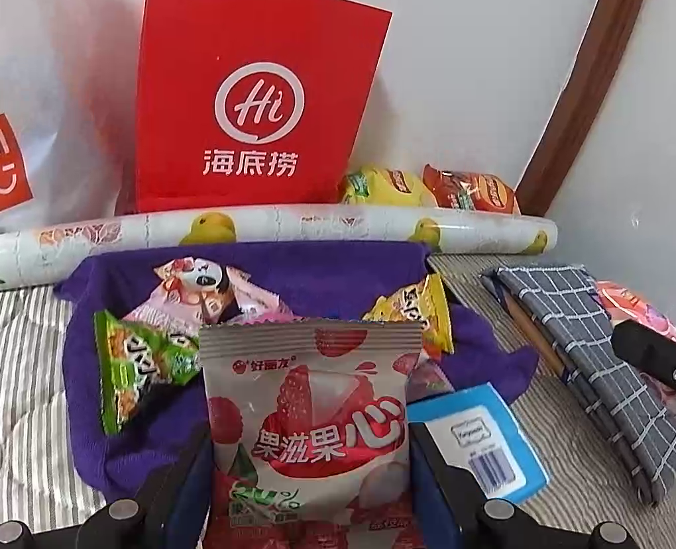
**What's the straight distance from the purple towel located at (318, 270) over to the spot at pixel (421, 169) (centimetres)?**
The distance is about 32.9 centimetres.

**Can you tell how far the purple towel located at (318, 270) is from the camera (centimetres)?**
I'd say 40.5 centimetres.

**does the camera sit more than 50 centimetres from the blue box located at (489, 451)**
No

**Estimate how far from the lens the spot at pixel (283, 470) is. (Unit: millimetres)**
I'd say 96 millimetres.

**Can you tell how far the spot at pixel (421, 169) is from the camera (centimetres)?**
Somewhere near 64.0 centimetres.

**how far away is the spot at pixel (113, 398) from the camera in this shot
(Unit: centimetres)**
20.1 centimetres, roughly.

